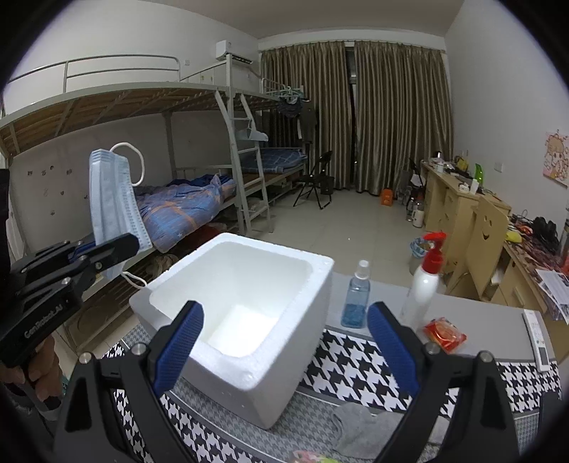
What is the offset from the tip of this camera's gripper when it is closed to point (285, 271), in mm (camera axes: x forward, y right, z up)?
(145, 0, 0)

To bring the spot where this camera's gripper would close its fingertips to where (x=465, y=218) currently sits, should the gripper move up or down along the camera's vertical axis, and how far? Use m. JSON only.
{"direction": "up", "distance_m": 0.221}

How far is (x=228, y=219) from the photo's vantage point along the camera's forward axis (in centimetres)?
235.5

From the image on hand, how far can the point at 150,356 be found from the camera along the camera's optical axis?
6.3cm

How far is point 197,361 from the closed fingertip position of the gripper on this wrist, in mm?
86

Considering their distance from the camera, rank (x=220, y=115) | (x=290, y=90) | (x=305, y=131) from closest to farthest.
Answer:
(x=290, y=90) < (x=220, y=115) < (x=305, y=131)

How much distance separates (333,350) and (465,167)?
289.2 cm

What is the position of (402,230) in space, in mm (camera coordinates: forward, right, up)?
(2291, 1370, 144)

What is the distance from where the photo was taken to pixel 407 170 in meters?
2.777

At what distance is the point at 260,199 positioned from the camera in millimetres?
2430

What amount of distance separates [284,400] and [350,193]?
3644mm

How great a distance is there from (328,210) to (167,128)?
229.2 centimetres

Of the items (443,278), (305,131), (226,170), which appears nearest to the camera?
(443,278)

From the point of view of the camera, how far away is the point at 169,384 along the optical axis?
6.4 centimetres

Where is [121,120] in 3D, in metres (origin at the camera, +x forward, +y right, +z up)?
(1.474, -1.648, 1.235)

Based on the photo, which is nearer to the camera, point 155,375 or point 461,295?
point 155,375

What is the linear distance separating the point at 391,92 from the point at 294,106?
166.1 centimetres

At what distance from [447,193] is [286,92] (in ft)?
7.914

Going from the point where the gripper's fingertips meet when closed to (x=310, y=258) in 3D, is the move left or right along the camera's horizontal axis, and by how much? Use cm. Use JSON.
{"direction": "right", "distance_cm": 2.9}

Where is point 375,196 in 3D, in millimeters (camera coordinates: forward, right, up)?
(3422, 1534, 788)

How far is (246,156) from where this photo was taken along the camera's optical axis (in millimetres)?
3303

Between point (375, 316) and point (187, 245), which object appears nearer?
point (375, 316)

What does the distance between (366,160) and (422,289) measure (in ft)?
11.690

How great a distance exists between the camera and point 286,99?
96.69 inches

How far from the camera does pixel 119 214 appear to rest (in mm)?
134

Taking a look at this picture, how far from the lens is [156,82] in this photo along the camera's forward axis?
0.918 metres

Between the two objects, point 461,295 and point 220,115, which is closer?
point 461,295
